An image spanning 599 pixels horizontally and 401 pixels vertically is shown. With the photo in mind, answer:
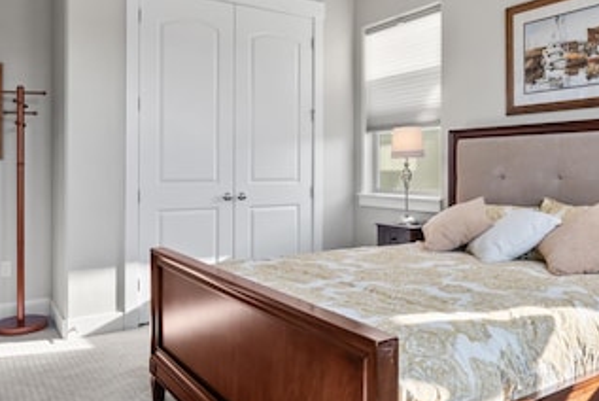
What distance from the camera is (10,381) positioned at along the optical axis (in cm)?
302

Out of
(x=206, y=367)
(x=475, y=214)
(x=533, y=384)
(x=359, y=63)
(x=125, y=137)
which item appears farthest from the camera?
(x=359, y=63)

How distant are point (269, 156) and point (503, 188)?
184cm

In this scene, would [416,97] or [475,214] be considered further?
[416,97]

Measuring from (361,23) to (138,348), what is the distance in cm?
327

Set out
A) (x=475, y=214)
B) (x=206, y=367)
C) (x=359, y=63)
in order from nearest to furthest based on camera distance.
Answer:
(x=206, y=367) → (x=475, y=214) → (x=359, y=63)

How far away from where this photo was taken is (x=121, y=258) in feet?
13.0

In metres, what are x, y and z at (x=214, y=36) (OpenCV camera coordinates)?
(-0.65, -1.25, 4.26)

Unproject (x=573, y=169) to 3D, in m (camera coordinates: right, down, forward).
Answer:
(1.55, -0.18, 3.25)

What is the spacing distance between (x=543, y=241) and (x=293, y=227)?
2299mm

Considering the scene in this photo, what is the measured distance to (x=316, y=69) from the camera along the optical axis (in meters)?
4.83

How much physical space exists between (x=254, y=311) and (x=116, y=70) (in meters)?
2.60

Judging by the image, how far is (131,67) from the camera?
3910mm

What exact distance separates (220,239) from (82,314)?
3.68ft

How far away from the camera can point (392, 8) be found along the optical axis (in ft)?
15.2

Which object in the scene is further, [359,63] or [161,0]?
[359,63]

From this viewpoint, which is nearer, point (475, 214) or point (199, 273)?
point (199, 273)

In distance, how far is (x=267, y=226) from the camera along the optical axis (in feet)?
15.1

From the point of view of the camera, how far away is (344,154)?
506 cm

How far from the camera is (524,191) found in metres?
3.49

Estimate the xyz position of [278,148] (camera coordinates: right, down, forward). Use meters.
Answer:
(-0.18, -0.43, 4.64)

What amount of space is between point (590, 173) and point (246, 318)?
2231 mm

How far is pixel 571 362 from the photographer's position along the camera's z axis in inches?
73.7
